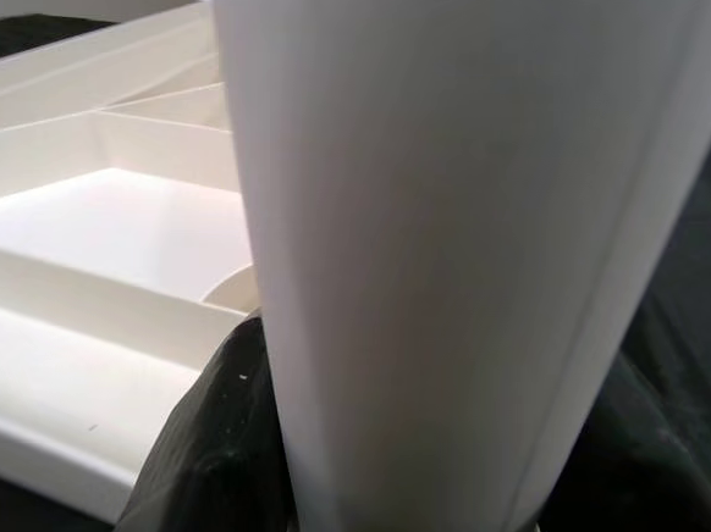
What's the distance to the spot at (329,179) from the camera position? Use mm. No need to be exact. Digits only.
50

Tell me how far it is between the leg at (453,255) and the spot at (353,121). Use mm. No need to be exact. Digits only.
17

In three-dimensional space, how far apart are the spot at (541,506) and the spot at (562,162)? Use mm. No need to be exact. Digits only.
42

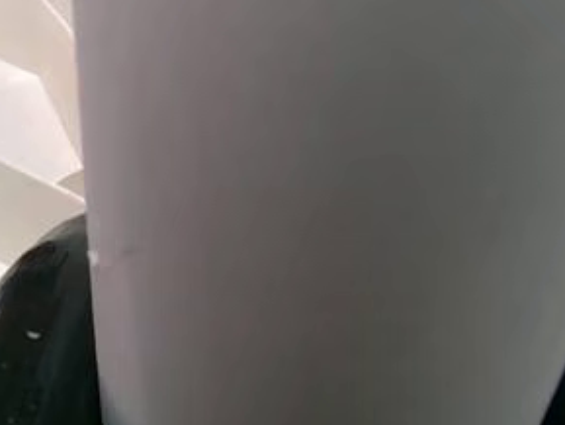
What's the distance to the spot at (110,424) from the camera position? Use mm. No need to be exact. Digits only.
62

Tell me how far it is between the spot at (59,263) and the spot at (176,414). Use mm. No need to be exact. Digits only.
19

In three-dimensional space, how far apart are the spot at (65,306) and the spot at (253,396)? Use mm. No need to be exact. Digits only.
19

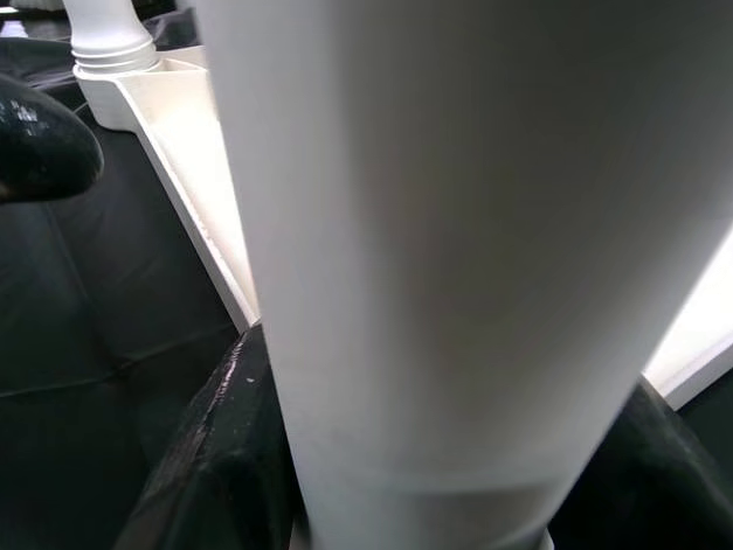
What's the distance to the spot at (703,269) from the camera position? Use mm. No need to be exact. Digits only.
54

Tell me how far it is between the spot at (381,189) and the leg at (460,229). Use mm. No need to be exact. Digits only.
9

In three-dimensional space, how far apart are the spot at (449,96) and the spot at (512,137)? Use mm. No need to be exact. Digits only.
7

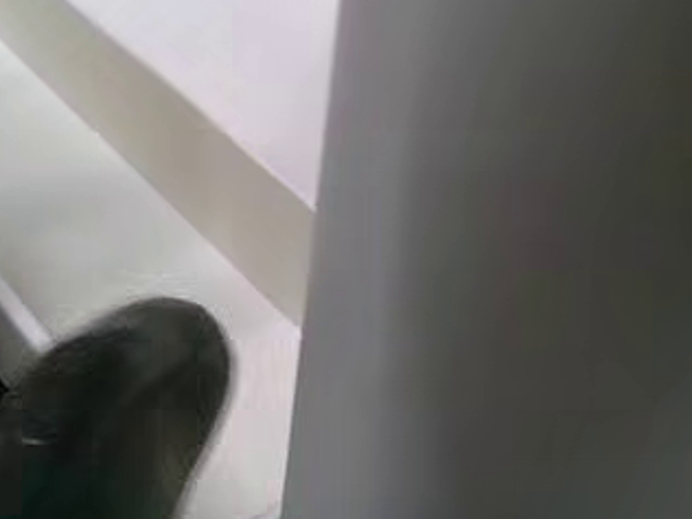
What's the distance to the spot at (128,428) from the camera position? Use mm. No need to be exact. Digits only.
70

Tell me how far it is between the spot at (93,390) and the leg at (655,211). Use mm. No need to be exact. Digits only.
46

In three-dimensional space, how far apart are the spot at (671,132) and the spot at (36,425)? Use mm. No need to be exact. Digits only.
49

